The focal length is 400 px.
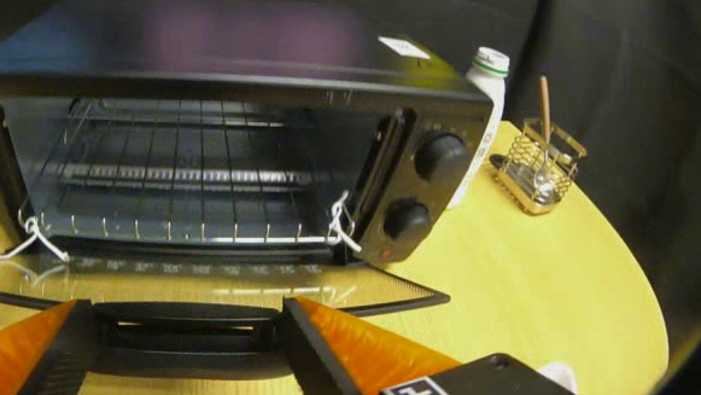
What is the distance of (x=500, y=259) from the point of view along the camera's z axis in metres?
0.402

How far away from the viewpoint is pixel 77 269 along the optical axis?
0.725ft

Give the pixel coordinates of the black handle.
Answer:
(190,320)

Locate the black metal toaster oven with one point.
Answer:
(231,117)

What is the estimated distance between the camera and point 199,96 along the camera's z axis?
0.153m

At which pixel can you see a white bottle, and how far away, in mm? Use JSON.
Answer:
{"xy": [489, 81], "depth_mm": 380}

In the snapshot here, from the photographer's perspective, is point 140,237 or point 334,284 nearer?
point 140,237

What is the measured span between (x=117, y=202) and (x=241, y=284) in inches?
4.47

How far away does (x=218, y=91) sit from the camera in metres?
0.156

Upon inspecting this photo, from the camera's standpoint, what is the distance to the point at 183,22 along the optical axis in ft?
0.701

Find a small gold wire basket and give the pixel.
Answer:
(539,172)

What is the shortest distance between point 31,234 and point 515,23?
1.004 metres

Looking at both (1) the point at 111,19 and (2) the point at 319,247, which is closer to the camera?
(1) the point at 111,19

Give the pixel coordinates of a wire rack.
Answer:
(183, 176)

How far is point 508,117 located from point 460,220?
2.255 feet

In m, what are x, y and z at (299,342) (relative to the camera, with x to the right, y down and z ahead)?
(-0.013, 0.057, 0.128)

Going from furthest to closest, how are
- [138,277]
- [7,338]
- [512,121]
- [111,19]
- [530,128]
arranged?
[512,121]
[530,128]
[138,277]
[111,19]
[7,338]

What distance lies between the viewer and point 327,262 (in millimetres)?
294

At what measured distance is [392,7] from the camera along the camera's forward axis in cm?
65.2

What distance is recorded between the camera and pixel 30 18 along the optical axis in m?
0.385

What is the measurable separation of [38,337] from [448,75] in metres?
0.269

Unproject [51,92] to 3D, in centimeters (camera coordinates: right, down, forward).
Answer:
(-12.3, -5.0, 12.5)
